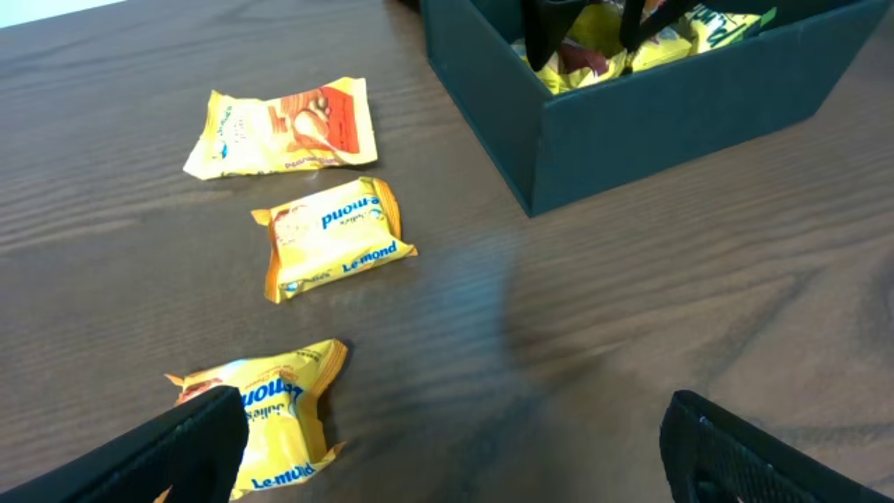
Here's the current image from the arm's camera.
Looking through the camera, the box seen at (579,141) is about 0.225 m away.
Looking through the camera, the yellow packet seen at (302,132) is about 0.280 m away.
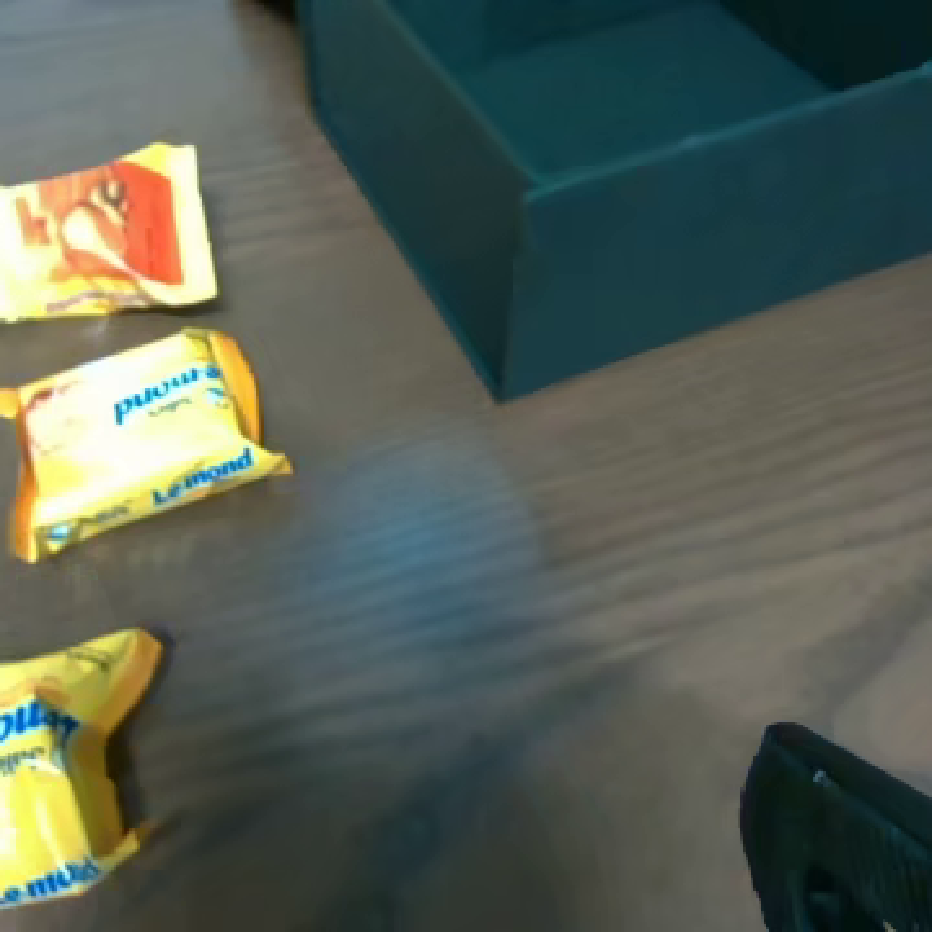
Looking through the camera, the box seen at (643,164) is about 0.203 m away.
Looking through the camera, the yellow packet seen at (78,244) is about 0.280 m away.
